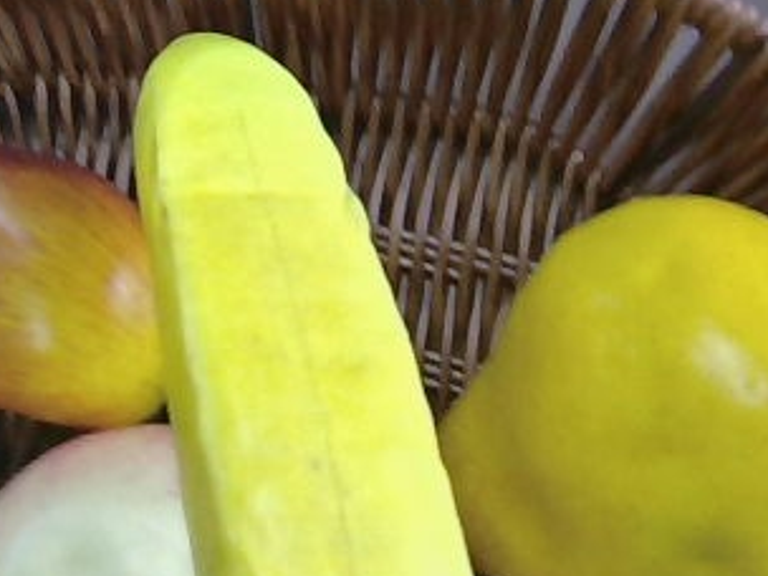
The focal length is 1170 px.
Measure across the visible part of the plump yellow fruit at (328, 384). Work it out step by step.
Actual size ≈ 2.8 cm
Edge pixels: (171, 412), (415, 369)
Size in the image = √((415 - 171)² + (412 - 369)²) = 248 px
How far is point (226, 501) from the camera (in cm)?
11.9
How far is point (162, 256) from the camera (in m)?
0.14
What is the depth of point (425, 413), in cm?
12.8
